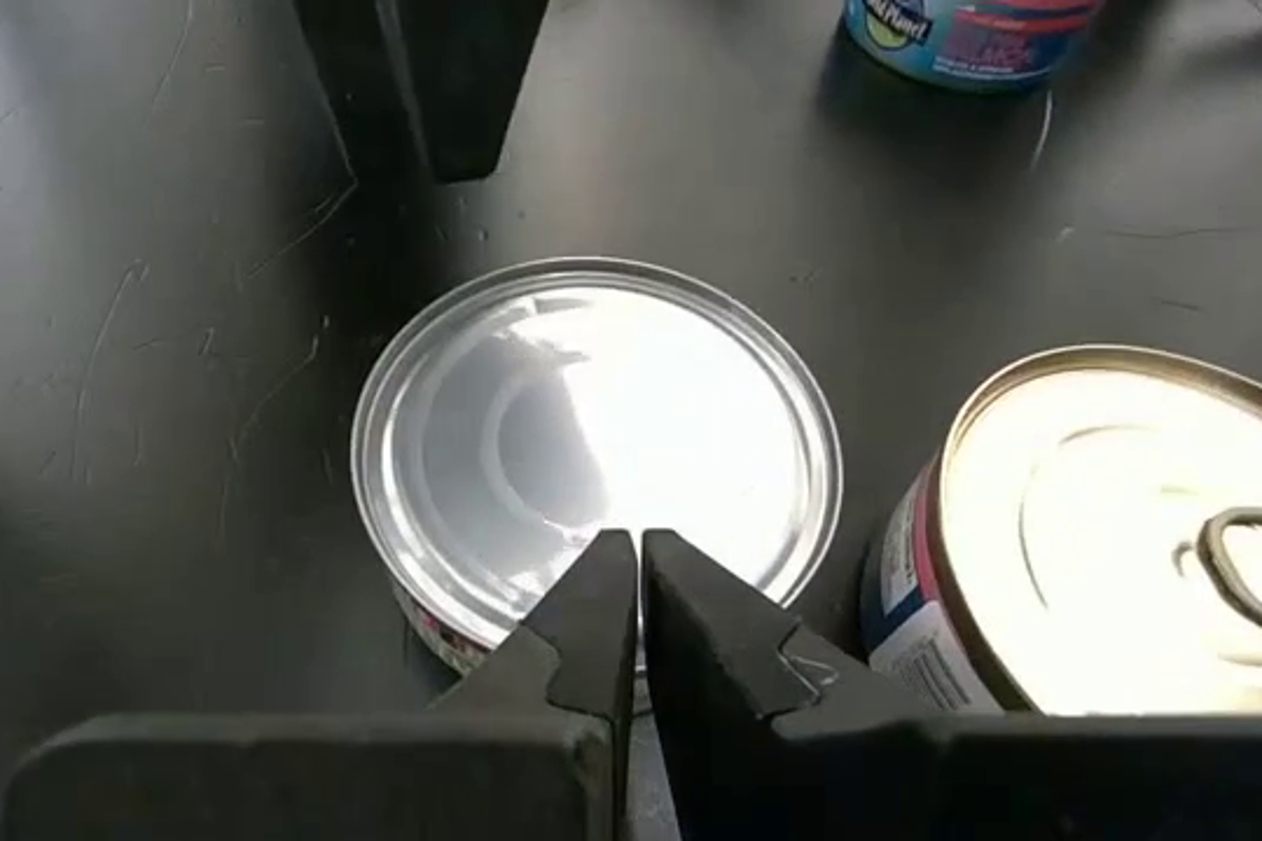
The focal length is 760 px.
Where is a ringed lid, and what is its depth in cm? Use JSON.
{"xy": [592, 400], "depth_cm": 13.2}
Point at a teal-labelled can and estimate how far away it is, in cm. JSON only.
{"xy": [966, 45], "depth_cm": 23.9}
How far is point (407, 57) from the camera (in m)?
0.118
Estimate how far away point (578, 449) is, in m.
0.127
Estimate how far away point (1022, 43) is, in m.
0.237
